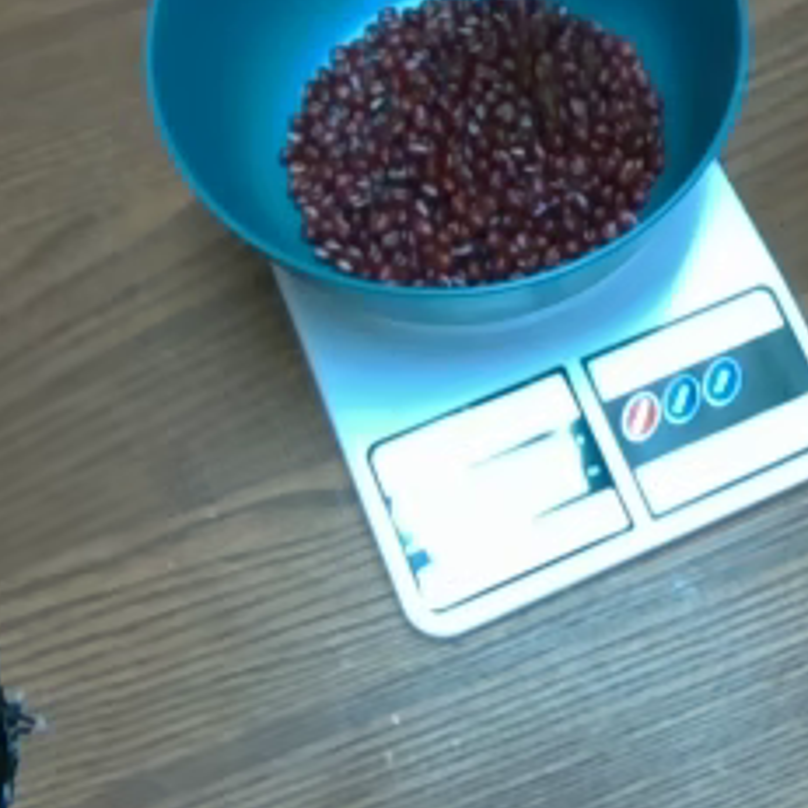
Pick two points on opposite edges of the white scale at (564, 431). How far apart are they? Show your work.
Actual span: about 15.1 cm
Edge pixels: (347, 463), (785, 287)
Span in the image = sqrt((785 - 347)^2 + (463 - 287)^2) = 472 px
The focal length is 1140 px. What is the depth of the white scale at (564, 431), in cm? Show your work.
Distance = focal length * actual span / span in the image = 1140 * 15.1 / 472 = 36.5 cm
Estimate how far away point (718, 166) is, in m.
0.387
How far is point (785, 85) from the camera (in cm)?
42.9
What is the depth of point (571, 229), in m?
0.355
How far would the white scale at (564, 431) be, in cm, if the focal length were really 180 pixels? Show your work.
Distance = focal length * actual span / span in the image = 180 * 15.1 / 472 = 5.8 cm
